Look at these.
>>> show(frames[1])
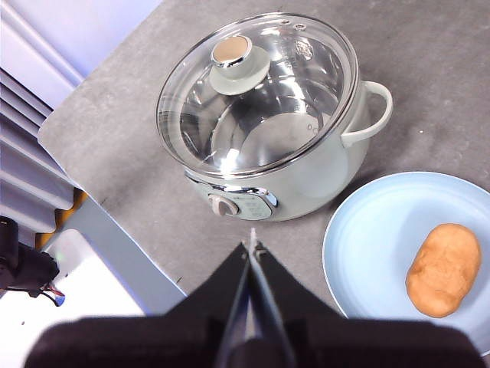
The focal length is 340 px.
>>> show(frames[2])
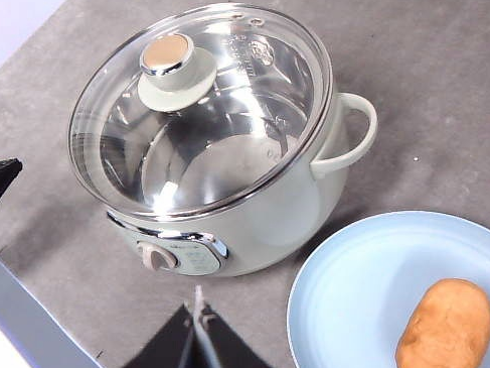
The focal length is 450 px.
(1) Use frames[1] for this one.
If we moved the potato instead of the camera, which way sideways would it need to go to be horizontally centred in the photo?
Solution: left
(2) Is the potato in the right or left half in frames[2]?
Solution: right
